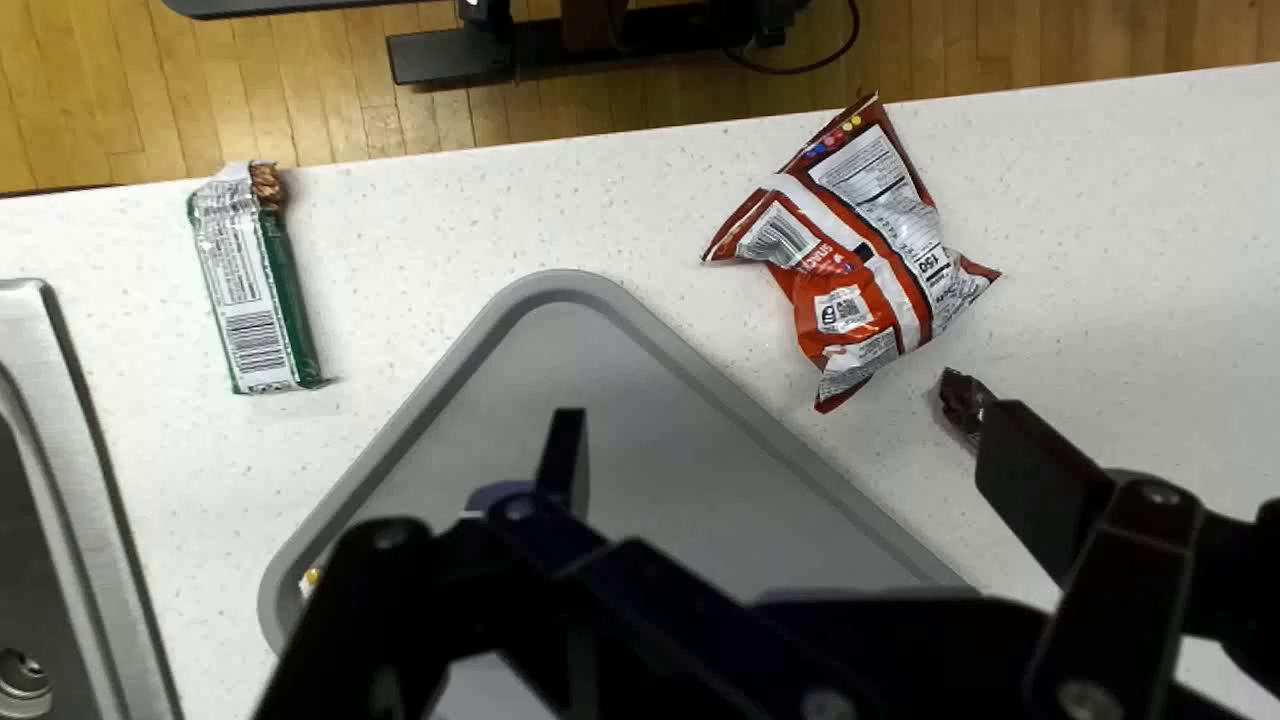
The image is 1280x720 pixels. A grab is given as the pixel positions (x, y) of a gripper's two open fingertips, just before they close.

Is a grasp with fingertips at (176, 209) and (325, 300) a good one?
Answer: Yes

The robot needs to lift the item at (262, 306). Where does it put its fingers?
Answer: [[200, 286], [318, 276]]

